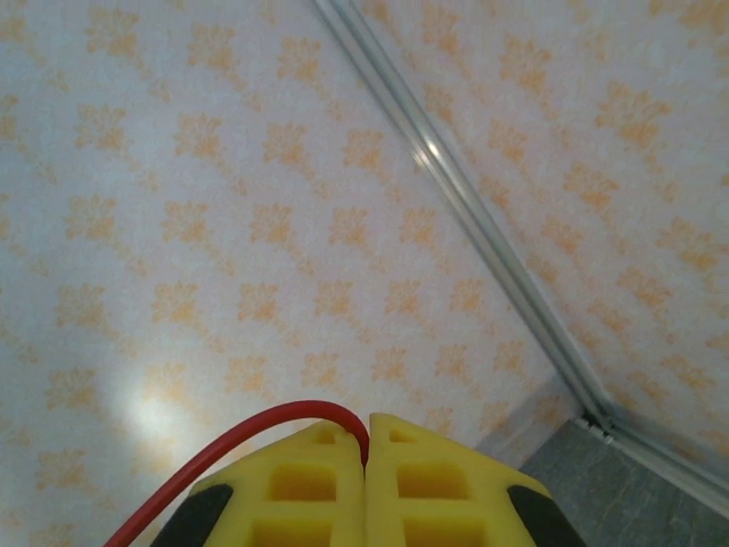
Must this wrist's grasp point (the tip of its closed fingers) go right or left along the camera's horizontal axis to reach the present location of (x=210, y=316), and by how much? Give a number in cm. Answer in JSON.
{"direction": "left", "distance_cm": 18.6}

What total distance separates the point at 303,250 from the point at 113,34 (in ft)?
0.97

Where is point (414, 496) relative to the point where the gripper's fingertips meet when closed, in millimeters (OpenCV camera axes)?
(7, 2, -21)

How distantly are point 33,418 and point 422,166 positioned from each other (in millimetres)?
528

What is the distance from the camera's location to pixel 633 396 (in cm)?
61.2

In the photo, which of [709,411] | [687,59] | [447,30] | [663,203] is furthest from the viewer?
[709,411]

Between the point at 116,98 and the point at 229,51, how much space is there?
0.13 m

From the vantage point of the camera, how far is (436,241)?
0.59m

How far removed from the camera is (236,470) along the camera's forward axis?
0.07m

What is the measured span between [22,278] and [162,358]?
16.2 cm

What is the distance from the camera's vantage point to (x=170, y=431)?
1.727 ft

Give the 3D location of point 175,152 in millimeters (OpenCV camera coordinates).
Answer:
(-210, -128, 481)

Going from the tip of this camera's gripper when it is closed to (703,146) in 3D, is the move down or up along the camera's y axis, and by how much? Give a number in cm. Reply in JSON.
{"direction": "up", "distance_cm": 11.4}

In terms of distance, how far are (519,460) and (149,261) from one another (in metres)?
0.60

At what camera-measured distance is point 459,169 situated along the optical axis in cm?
55.0

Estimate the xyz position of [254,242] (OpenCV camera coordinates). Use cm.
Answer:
(-13.4, -3.2, 52.2)

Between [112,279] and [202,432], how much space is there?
0.21 metres

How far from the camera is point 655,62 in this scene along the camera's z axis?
0.883 feet

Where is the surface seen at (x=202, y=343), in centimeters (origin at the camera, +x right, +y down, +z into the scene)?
(-19.6, 8.7, 52.2)

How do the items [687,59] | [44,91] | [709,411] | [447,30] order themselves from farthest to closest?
[709,411]
[44,91]
[447,30]
[687,59]

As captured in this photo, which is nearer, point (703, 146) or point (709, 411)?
point (703, 146)

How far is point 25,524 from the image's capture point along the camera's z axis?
49.3 centimetres

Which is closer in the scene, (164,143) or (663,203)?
(663,203)

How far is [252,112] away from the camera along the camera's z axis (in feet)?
1.63

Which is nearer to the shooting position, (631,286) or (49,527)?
(631,286)

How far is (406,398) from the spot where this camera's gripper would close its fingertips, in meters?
0.55

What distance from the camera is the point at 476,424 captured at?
66.2 centimetres
